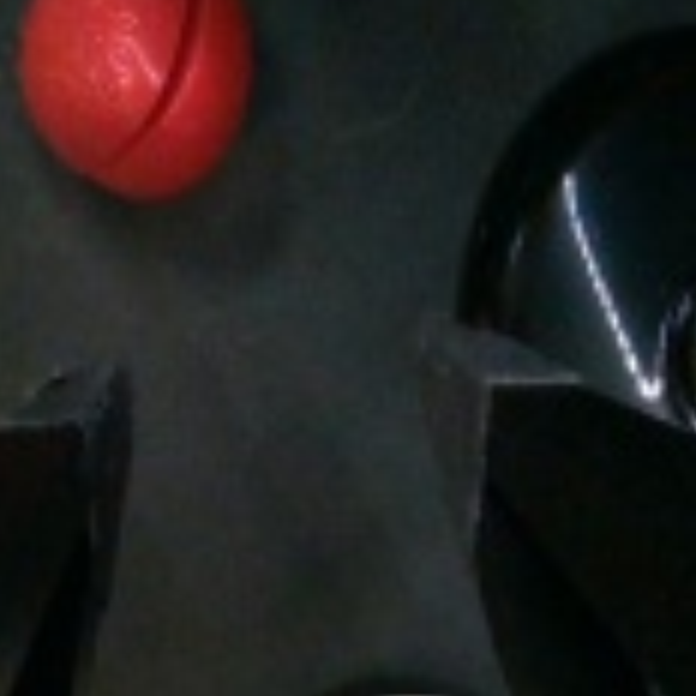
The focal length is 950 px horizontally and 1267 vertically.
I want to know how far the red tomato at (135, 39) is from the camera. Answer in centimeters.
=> About 18.8 centimeters.
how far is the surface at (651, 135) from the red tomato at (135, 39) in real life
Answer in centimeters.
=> About 12.4 centimeters.
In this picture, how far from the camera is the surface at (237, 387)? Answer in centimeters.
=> About 22.8 centimeters.
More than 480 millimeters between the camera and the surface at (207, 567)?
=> No.
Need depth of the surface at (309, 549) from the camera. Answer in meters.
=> About 0.229 meters.
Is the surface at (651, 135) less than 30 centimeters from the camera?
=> Yes.
